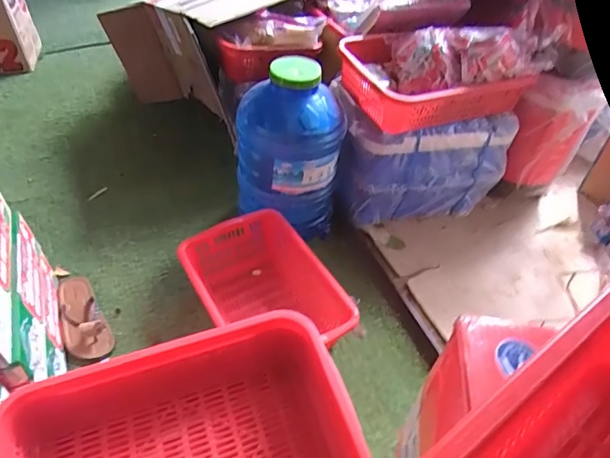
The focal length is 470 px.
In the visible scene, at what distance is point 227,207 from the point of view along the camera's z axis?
1.40 meters

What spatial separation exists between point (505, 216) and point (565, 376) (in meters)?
1.18

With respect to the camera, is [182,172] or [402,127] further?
[182,172]

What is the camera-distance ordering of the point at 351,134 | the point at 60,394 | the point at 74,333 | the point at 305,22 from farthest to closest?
the point at 305,22, the point at 351,134, the point at 74,333, the point at 60,394

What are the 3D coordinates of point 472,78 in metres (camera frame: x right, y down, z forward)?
(0.399, -0.358, 1.126)

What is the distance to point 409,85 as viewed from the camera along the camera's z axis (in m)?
1.18

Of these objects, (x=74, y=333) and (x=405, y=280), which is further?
(x=405, y=280)

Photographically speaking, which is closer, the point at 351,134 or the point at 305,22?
the point at 351,134

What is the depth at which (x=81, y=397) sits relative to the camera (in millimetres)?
693

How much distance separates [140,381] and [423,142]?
0.84m

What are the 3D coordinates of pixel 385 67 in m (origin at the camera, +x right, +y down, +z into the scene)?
(0.214, -0.428, 1.258)

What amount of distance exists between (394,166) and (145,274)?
2.302ft

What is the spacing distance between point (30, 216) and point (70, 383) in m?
0.85

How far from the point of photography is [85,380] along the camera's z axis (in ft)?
2.23

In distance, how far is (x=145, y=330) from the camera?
3.627 ft

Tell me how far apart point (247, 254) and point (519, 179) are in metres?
0.82

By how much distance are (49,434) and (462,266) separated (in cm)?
101.5

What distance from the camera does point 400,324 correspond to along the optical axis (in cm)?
115.3

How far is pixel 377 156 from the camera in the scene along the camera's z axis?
1.18 metres

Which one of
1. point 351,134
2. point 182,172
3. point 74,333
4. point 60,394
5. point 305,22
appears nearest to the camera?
point 60,394

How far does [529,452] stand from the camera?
1.051 ft

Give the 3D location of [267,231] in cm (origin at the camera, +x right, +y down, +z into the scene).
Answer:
(-9.4, 0.6, 118.7)

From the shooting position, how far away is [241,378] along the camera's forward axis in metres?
0.78
